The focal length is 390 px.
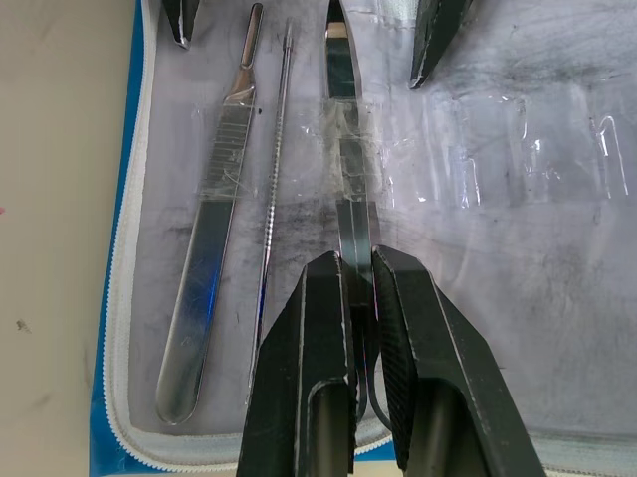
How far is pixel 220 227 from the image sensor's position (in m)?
0.114

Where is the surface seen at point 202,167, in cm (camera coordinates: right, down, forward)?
(-3.6, -2.1, 11.8)

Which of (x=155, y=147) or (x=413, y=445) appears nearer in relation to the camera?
(x=413, y=445)

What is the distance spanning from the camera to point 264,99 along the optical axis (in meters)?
0.122

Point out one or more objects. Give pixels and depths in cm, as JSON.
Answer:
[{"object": "scissors", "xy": [342, 149], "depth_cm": 11.9}]

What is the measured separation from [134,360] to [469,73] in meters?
0.134

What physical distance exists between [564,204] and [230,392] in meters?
0.115

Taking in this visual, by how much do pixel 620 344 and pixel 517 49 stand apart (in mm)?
95

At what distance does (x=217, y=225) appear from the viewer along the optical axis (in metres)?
0.114

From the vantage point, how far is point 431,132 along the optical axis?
0.122 meters

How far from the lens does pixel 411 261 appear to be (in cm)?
9.1

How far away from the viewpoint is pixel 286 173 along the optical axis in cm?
11.9

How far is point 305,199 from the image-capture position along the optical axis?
0.388 feet

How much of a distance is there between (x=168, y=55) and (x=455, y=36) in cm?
9.3

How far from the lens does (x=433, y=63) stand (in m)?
0.119

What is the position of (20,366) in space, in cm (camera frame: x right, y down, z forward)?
(-8.9, 3.9, 11.3)

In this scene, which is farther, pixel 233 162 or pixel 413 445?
pixel 233 162
